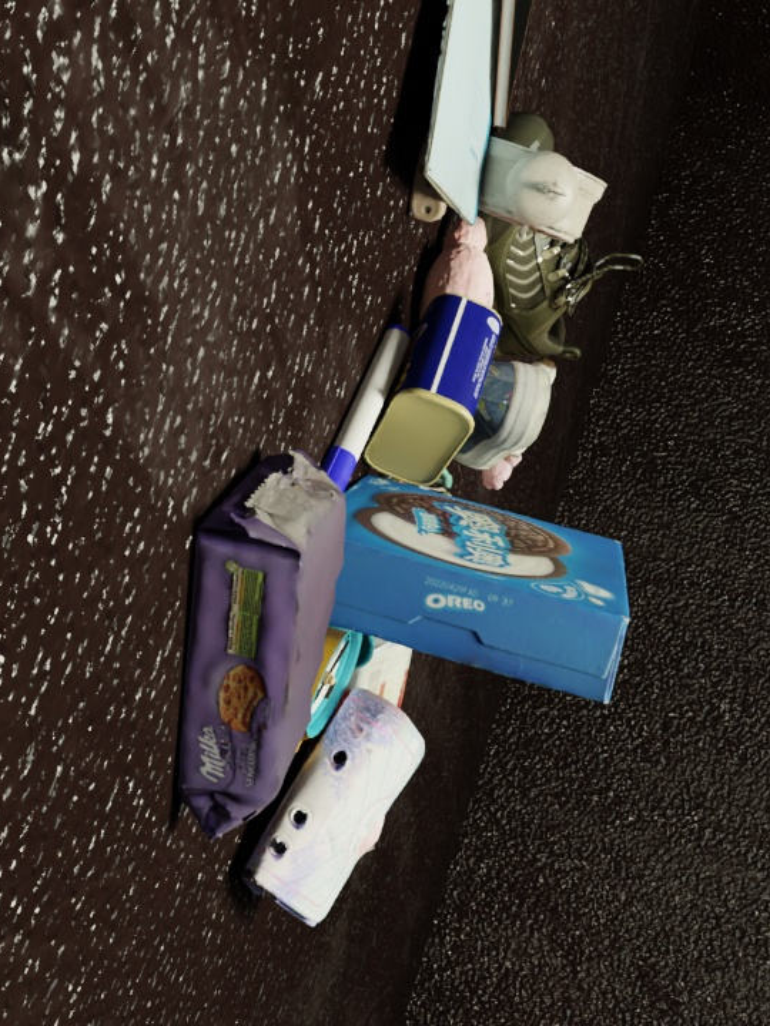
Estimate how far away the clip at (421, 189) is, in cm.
87.1
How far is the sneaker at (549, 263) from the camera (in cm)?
111.0
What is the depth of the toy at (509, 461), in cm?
117.4
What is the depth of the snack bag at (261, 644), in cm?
70.4
